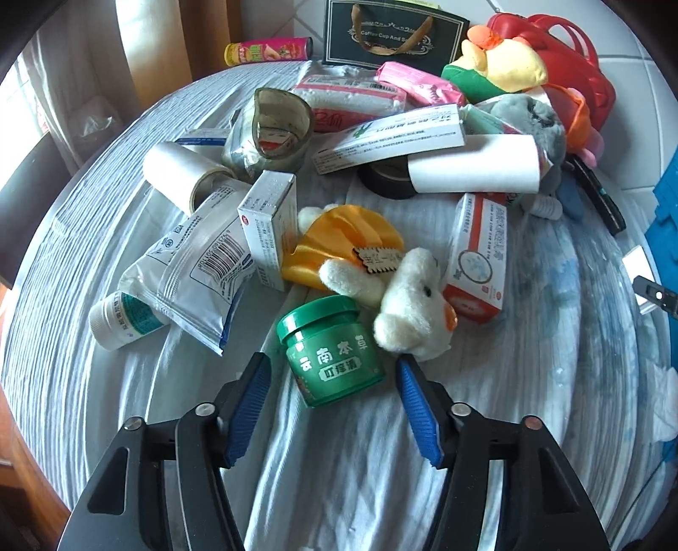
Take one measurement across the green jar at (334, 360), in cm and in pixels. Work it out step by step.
True span ~ 4.2 cm
Edge pixels: (310, 302), (349, 394)
Span in pixels = sqrt((349 - 310)**2 + (394 - 302)**2) = 100 px
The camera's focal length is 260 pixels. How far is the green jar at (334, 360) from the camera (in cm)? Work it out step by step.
Distance from the camera = focal length * true span / span in pixels = 260 * 4.2 / 100 = 10.9 cm
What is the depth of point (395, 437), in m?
0.120
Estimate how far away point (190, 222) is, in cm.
13.0
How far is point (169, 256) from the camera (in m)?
0.117
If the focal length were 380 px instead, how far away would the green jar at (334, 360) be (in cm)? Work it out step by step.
Distance from the camera = focal length * true span / span in pixels = 380 * 4.2 / 100 = 16.0 cm
